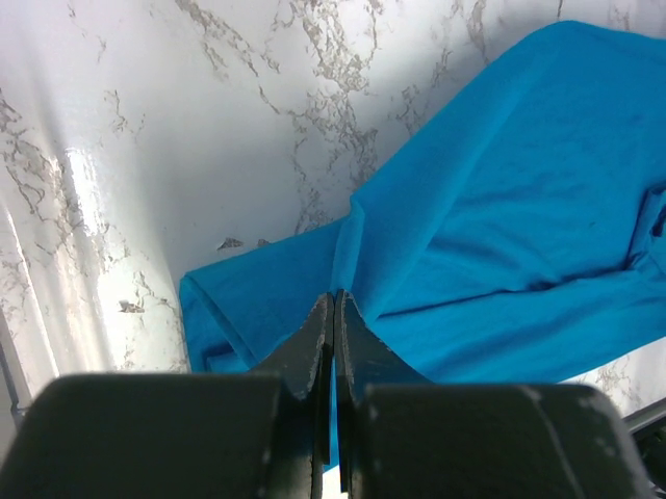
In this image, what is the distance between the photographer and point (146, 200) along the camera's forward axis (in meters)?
0.208

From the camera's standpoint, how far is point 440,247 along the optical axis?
29.4 cm

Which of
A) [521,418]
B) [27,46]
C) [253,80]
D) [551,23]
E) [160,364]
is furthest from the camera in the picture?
[551,23]

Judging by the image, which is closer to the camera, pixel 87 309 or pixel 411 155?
pixel 87 309

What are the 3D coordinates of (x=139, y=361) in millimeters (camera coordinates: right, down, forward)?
(-114, 63, 232)

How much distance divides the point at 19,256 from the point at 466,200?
0.883 feet

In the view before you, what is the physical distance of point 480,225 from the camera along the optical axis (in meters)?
0.306

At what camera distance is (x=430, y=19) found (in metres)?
0.242

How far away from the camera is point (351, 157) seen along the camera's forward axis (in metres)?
0.248

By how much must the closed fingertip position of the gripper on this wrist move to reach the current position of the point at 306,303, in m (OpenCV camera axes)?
(-0.017, 0.011, 0.087)

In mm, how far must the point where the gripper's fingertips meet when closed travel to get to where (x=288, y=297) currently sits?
92

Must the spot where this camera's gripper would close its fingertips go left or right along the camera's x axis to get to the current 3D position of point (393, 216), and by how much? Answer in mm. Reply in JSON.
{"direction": "right", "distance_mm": 33}

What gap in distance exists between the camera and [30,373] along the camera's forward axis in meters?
0.210

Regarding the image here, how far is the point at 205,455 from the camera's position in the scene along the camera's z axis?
30 mm

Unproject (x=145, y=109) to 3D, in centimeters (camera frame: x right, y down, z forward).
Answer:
(-9.4, -6.9, 19.6)

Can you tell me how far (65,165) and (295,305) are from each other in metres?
0.134

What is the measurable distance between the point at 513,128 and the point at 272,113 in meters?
0.180

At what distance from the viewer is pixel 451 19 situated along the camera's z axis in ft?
0.813

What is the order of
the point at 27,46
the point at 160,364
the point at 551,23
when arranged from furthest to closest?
the point at 551,23 → the point at 160,364 → the point at 27,46

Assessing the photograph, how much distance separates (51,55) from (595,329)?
0.471 m

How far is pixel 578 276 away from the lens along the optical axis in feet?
1.221

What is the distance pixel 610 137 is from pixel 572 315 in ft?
0.529

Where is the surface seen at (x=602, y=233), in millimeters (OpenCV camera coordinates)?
(240, -16, 368)

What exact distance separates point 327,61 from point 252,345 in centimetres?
16.4

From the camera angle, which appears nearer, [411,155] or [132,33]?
[132,33]

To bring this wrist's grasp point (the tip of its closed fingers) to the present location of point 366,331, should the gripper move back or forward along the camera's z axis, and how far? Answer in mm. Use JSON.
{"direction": "back", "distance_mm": 46}

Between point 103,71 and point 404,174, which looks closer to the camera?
point 103,71
